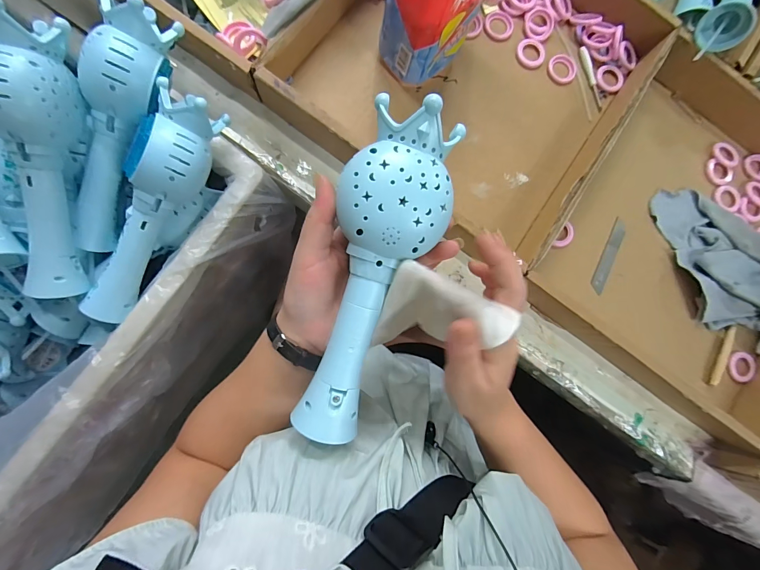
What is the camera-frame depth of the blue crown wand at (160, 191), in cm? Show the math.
Edges: (188, 94), (116, 325)
Physical size across the line of sight ≈ 23.6 cm
Apparent size = √((188 - 116)² + (325 - 94)²) = 242 px
Focal length ≈ 350 px
Distance from the camera = focal length · physical size / apparent size = 350 · 23.6 / 242 = 34.1 cm
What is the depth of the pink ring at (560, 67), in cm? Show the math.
Edges: (562, 53), (562, 85)
Physical size across the line of sight ≈ 4.1 cm
Apparent size = 85 - 53 = 32 px
Distance from the camera = focal length · physical size / apparent size = 350 · 4.1 / 32 = 44.8 cm
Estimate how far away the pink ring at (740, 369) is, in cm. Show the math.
Edges: (742, 351), (742, 384)
Physical size across the line of sight ≈ 4.1 cm
Apparent size = 384 - 351 = 33 px
Distance from the camera = focal length · physical size / apparent size = 350 · 4.1 / 33 = 43.5 cm
